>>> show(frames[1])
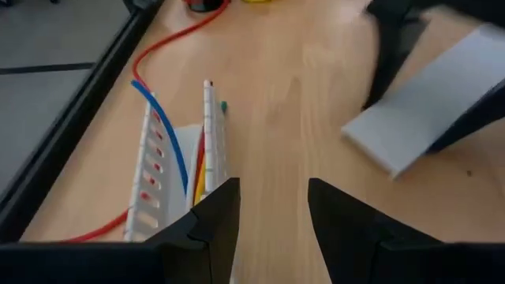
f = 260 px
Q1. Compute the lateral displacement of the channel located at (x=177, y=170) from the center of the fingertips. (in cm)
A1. 7.4 to the left

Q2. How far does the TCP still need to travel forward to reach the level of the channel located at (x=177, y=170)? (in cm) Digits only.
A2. 9.7

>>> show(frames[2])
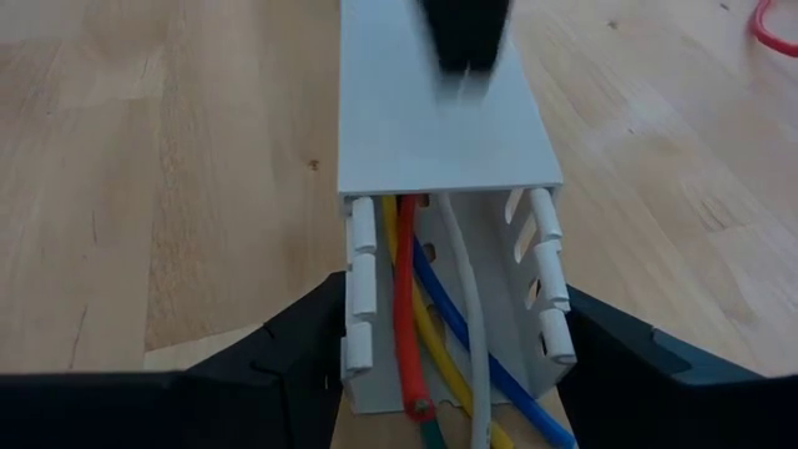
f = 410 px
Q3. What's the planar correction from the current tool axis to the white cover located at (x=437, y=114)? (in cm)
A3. 0.2 to the left, 4.6 up

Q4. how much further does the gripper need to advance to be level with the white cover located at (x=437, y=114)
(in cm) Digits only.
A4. 0.6

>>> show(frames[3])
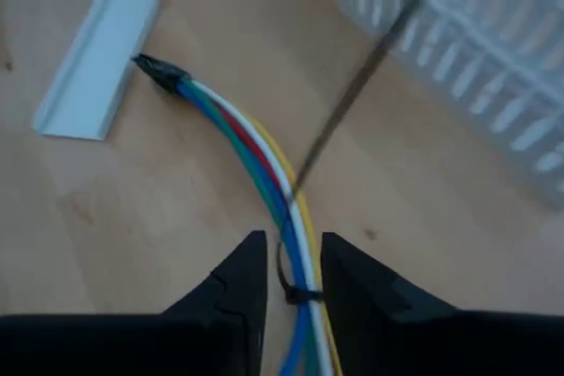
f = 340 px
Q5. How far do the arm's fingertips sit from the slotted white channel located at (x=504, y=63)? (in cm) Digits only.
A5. 15.0

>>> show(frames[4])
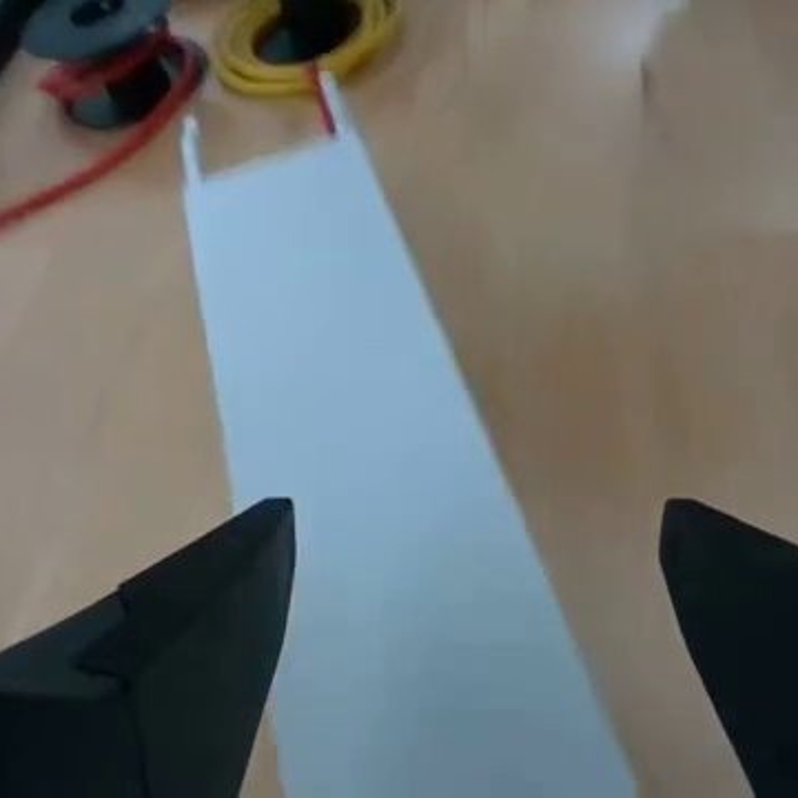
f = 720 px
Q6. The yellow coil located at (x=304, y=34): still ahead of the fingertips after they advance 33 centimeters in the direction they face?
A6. No.

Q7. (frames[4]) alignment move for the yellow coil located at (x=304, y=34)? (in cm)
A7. 6.1 to the left, 10.0 up

